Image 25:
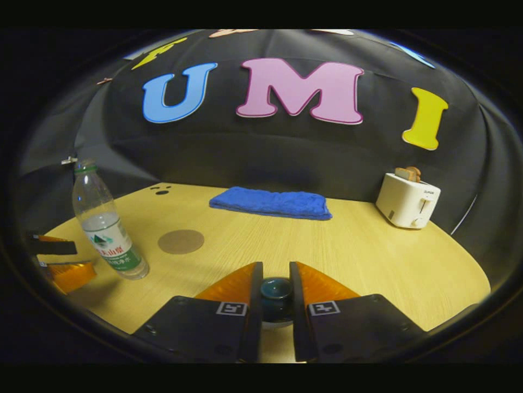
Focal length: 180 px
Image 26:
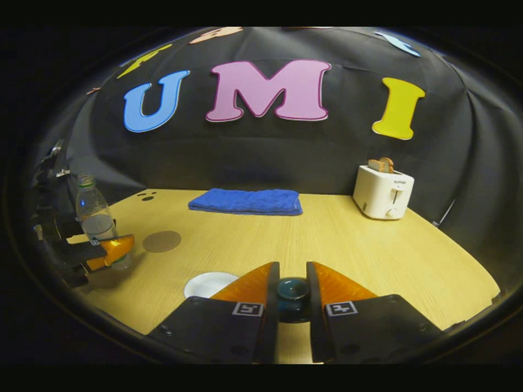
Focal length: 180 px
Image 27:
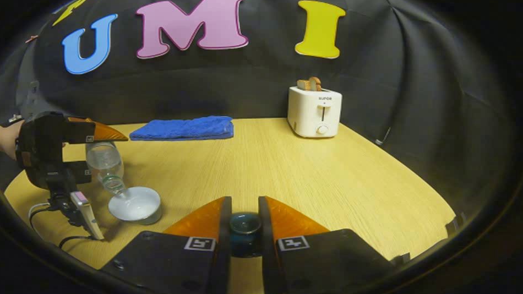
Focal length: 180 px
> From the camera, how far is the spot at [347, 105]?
72.1 cm
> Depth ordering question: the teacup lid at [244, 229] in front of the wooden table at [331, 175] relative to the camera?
yes
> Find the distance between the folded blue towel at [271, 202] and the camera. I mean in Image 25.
54.5 cm
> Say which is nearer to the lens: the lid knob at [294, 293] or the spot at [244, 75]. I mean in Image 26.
the lid knob at [294, 293]
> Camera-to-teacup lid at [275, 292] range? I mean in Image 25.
10.2 cm
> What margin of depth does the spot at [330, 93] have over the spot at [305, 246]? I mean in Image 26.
8.7 cm
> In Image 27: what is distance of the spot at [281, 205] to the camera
13.0 cm
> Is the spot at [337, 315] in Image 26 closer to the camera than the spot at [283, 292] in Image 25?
yes
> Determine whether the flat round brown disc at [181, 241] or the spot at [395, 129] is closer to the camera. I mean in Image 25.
the flat round brown disc at [181, 241]
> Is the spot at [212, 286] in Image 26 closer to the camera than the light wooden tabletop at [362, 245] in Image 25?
yes
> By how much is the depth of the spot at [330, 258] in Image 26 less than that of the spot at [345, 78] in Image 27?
31.8 cm
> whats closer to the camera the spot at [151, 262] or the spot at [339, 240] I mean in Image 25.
the spot at [151, 262]
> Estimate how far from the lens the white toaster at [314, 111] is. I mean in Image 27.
51.3 cm
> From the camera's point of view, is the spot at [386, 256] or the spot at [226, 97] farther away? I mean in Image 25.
the spot at [226, 97]
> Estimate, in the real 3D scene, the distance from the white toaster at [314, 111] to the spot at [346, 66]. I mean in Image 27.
33.3 cm
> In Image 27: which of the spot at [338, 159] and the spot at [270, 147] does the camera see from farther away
the spot at [270, 147]
